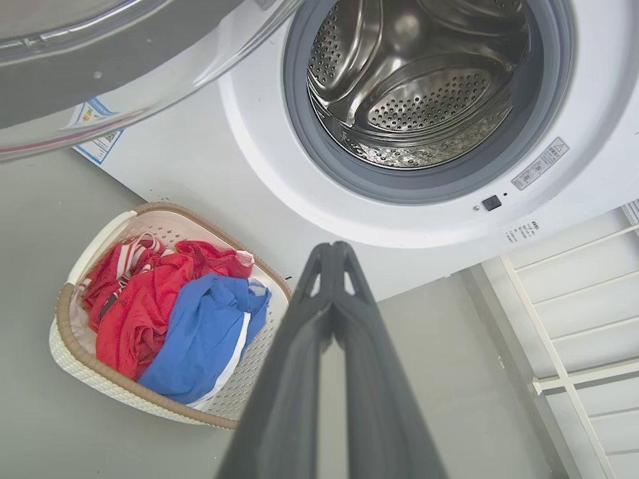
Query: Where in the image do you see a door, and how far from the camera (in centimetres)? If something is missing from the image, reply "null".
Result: column 56, row 73, 24.6 centimeters
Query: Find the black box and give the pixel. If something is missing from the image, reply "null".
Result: null
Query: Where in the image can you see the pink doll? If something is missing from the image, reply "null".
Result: null
